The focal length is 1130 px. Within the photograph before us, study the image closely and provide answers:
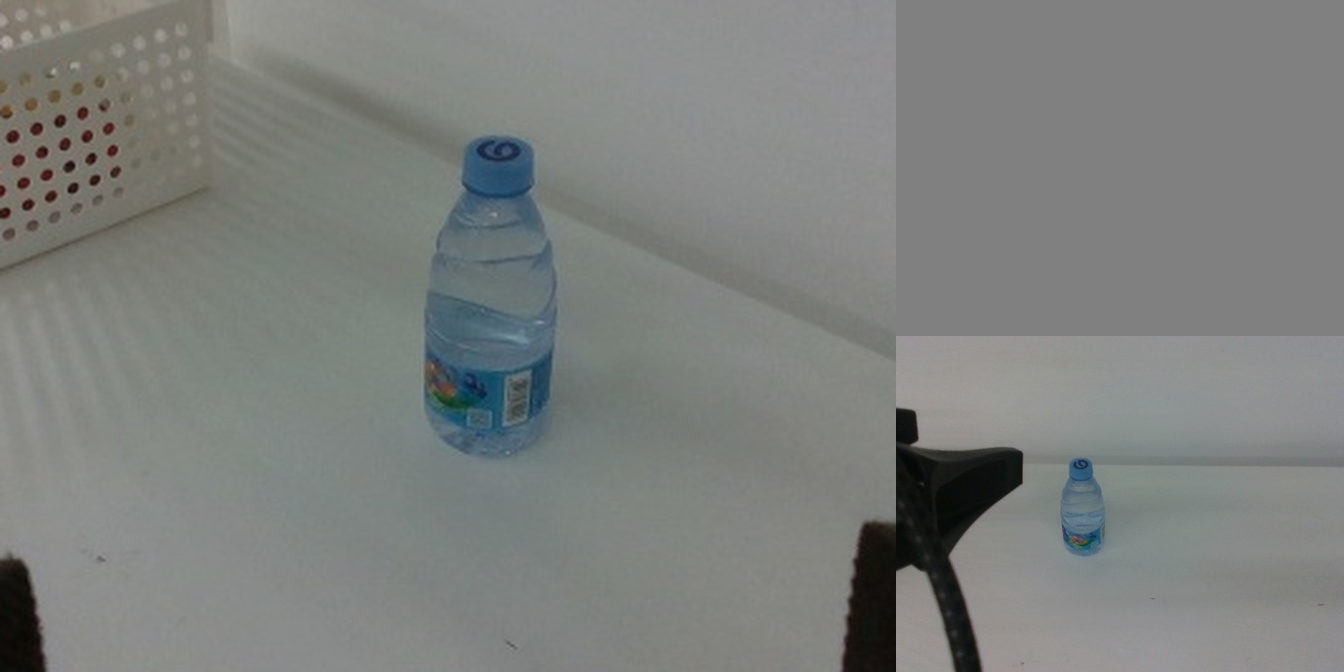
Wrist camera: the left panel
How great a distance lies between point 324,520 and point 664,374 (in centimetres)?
22.2

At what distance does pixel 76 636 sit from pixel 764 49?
506 mm

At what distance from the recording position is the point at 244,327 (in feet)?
2.232

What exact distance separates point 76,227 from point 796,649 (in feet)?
1.695

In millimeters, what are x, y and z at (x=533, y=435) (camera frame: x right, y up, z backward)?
(45, -53, -602)

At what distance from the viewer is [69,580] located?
52.7 centimetres

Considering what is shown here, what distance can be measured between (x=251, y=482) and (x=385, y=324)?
14.8cm

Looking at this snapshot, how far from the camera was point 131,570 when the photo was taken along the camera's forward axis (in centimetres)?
53.2

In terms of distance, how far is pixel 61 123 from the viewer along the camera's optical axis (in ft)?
2.297

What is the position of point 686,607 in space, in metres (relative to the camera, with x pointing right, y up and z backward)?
(0.110, -0.125, -0.527)

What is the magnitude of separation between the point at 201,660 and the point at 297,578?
6.0 centimetres

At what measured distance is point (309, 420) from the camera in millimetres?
618

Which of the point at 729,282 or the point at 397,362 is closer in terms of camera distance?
the point at 397,362

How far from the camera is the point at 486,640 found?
0.508m

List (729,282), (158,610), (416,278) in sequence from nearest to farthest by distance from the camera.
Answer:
(158,610) < (416,278) < (729,282)

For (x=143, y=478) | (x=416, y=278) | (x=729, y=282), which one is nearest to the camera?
(x=143, y=478)

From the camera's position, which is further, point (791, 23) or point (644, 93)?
point (644, 93)

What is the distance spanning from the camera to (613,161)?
809 mm

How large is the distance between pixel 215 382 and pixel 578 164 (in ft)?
1.100

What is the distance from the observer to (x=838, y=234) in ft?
2.352

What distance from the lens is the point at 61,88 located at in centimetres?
68.6

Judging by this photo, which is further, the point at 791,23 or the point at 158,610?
the point at 791,23

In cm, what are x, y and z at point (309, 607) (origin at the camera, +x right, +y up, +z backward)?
(-6.3, -12.5, -51.8)
